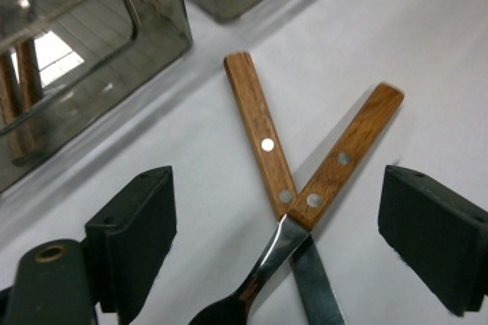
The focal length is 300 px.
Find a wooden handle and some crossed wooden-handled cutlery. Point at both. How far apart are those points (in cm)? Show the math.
Wooden handle: at (239, 68), depth ≈ 16.3 cm
Crossed wooden-handled cutlery: at (300, 207), depth ≈ 12.4 cm
Difference in the image plane ≈ 7.7 cm
Depth difference = 16.3 - 12.4 = 3.9 cm
Straight-line distance = √(difference in the image plane² + depth difference²) = √(7.7² + 3.9²) = 8.6 cm
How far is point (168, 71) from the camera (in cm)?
17.9
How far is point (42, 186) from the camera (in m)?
0.150
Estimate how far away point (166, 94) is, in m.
0.172
